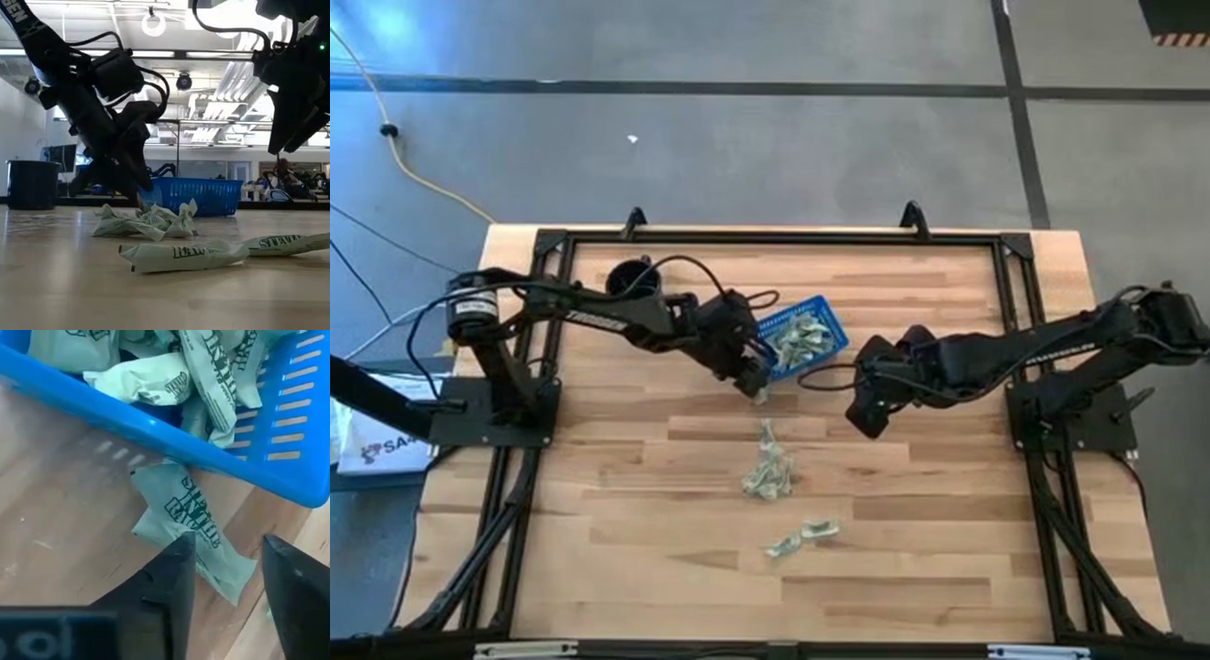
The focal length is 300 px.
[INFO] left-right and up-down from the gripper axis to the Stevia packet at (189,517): 17 mm left; 4 mm up
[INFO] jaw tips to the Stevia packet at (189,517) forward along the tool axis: 21 mm
